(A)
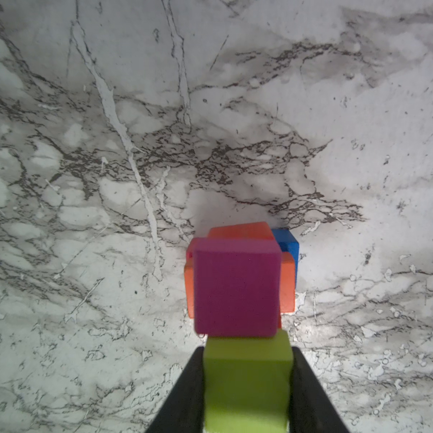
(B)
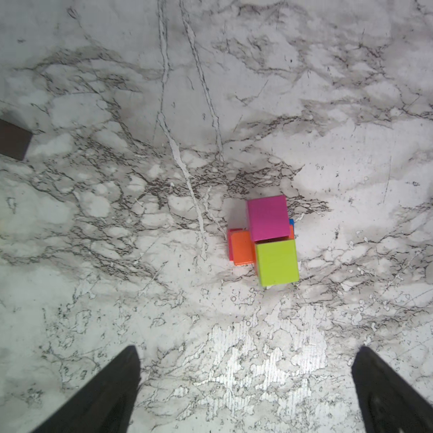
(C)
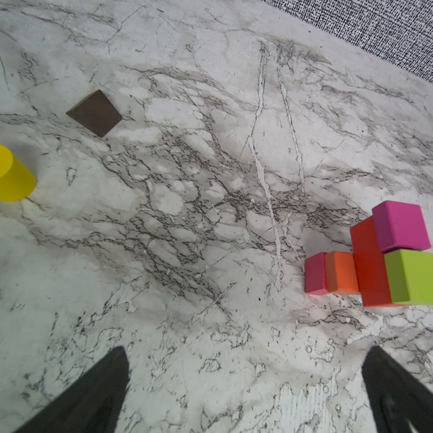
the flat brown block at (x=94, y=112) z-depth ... 217 mm
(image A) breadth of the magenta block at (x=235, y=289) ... 30 mm
